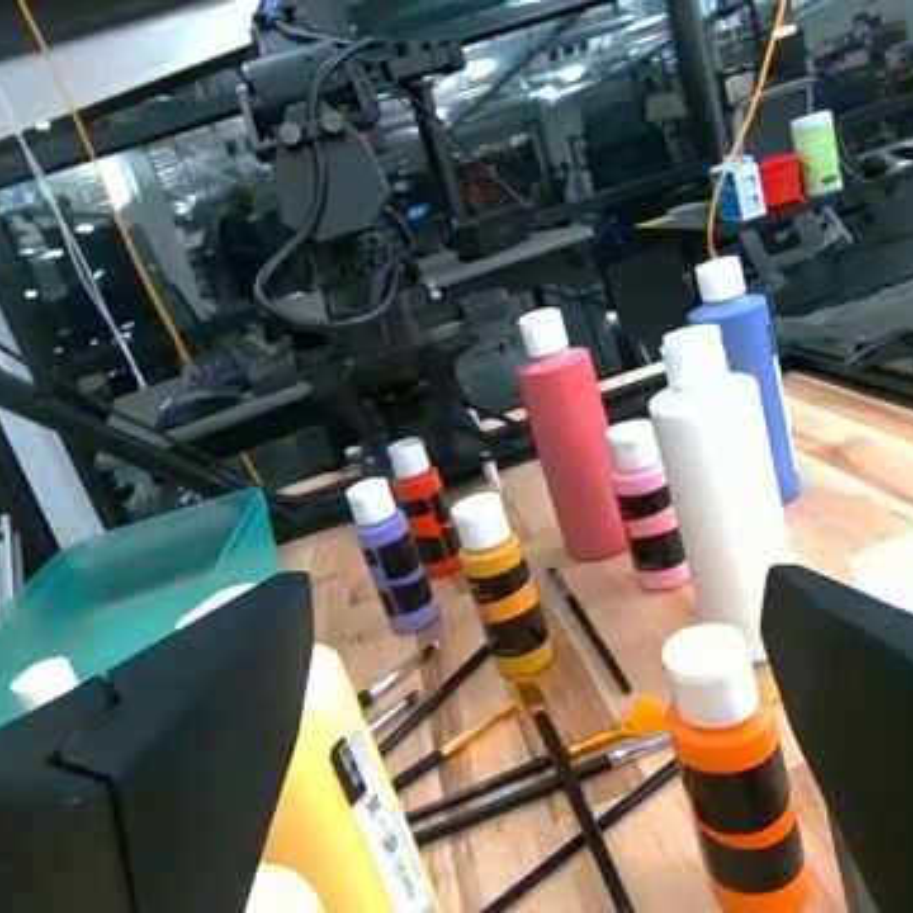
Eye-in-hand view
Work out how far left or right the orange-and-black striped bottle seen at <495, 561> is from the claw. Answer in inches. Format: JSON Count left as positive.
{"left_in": 0.1}
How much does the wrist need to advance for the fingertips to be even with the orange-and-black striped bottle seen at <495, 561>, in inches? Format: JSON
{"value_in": 10.9}
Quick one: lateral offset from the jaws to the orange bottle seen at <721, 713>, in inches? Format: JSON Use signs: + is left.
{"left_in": -2.5}
